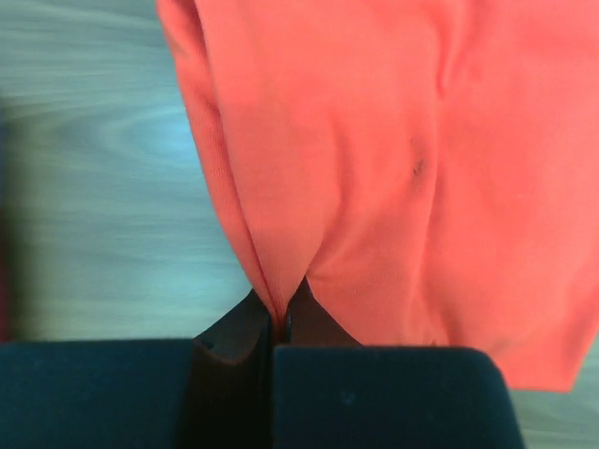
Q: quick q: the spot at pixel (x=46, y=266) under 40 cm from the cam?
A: Yes
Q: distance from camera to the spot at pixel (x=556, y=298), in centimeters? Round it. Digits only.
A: 20
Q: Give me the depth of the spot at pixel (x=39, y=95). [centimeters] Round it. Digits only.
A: 18
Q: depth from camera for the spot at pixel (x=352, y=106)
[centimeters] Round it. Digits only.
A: 17
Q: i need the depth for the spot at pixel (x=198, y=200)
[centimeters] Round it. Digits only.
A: 19
